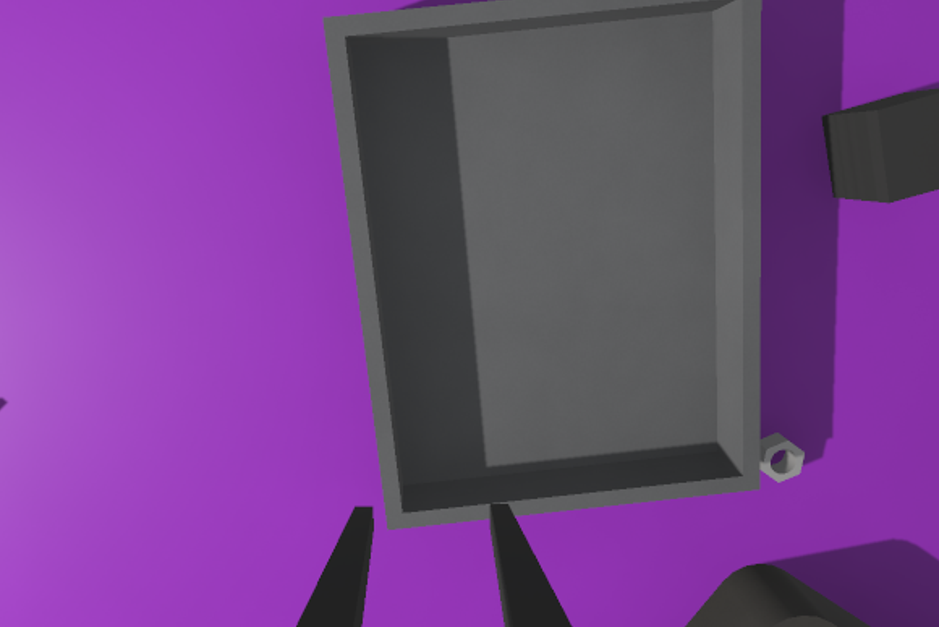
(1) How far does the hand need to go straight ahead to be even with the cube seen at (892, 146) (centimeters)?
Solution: approx. 9.0 cm
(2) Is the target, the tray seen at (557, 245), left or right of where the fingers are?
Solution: right
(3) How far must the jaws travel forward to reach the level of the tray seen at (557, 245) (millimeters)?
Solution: approx. 109 mm
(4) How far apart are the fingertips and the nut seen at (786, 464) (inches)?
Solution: approx. 6.6 in
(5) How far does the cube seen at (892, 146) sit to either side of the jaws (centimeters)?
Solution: right by 12.3 cm
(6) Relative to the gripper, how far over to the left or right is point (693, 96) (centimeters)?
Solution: right by 7.7 cm
